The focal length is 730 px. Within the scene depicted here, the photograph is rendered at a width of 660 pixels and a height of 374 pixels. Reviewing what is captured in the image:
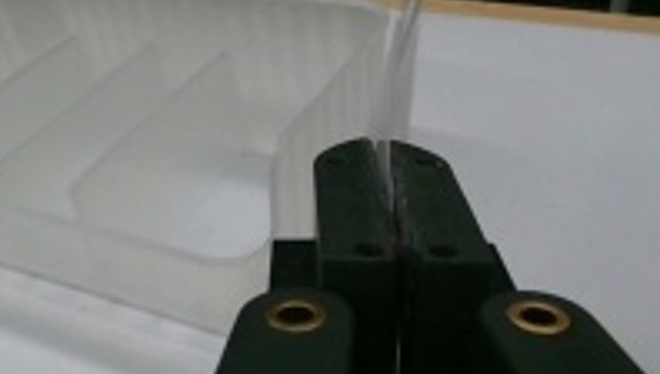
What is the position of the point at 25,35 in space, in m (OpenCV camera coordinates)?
(-0.177, -0.088, 0.415)

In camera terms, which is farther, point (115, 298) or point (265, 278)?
point (115, 298)

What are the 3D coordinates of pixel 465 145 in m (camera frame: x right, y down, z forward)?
(0.073, -0.023, 0.397)

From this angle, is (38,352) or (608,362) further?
(38,352)

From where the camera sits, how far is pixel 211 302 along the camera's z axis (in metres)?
0.29

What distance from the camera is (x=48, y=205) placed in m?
0.35

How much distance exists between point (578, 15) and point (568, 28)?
0.03 metres

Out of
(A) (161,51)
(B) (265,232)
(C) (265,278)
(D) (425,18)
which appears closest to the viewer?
(C) (265,278)

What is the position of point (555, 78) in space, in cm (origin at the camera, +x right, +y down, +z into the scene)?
(13.7, -6.6, 44.5)

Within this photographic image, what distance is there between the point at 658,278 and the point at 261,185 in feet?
0.64

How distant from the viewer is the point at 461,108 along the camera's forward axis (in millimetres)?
428

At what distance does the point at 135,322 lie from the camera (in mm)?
317

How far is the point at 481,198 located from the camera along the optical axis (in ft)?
1.18

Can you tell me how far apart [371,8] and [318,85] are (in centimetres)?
5.2

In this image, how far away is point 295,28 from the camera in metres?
0.36

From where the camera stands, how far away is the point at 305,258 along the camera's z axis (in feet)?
0.31

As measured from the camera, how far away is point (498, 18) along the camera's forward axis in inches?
20.30

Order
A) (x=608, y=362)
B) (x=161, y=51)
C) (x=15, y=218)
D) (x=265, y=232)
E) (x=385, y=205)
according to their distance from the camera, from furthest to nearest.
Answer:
(x=161, y=51)
(x=265, y=232)
(x=15, y=218)
(x=385, y=205)
(x=608, y=362)

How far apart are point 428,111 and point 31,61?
0.738 ft

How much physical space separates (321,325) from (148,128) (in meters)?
0.27

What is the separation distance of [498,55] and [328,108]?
0.740 ft

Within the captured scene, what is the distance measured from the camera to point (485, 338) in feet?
0.23
